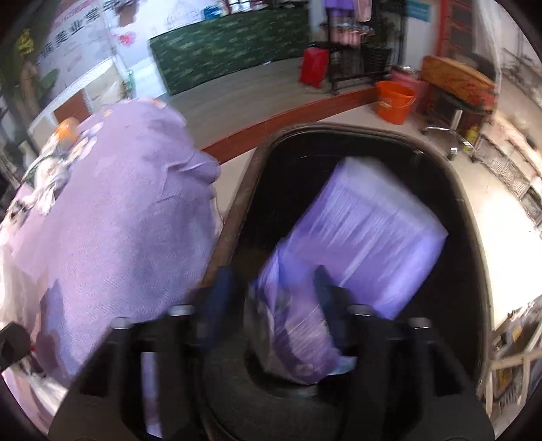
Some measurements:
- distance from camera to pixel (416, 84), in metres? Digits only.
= 1.065
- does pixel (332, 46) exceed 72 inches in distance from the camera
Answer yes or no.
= No.
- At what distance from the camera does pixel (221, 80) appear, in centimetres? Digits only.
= 174.7
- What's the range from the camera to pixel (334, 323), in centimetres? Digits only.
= 7.5
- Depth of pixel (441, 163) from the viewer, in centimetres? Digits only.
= 16.0
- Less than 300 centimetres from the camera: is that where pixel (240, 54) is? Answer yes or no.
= Yes.
